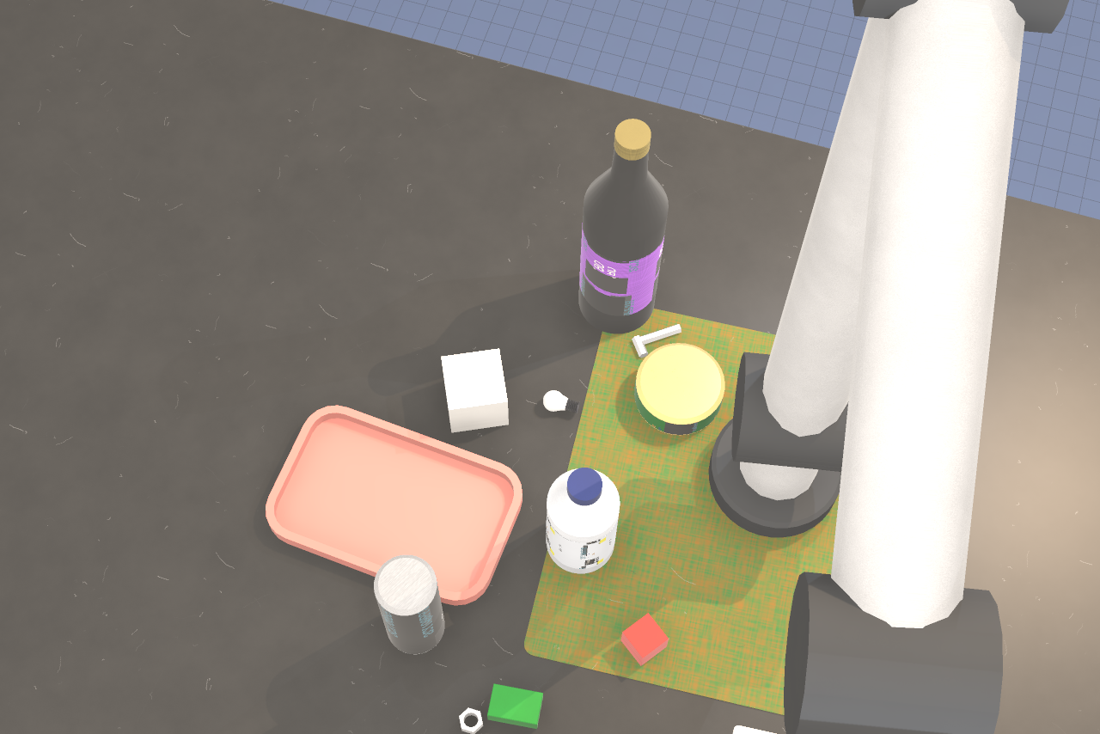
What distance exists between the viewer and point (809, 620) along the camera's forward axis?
85.2 cm

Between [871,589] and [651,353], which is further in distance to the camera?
[651,353]

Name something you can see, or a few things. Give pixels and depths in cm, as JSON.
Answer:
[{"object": "bottle", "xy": [622, 236], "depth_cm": 141.4}, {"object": "can", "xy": [679, 388], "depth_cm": 152.4}]

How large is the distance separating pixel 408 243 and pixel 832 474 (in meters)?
0.48

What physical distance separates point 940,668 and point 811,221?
376 millimetres

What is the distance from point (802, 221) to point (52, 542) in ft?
2.62

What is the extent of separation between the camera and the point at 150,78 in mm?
1710

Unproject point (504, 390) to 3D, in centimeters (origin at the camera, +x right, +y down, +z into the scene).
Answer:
(-4.2, 2.2, 150.1)

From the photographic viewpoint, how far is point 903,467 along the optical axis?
0.84 meters

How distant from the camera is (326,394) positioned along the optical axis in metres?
1.56

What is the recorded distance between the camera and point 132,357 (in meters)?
1.57

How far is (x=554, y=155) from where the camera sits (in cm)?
167.4

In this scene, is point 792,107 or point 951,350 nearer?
point 951,350

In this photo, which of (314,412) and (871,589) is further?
(314,412)

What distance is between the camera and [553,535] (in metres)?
1.43

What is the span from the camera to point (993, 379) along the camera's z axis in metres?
1.57

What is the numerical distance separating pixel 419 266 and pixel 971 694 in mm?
896

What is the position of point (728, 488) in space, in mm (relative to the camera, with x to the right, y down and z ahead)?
(165, 112, 1482)
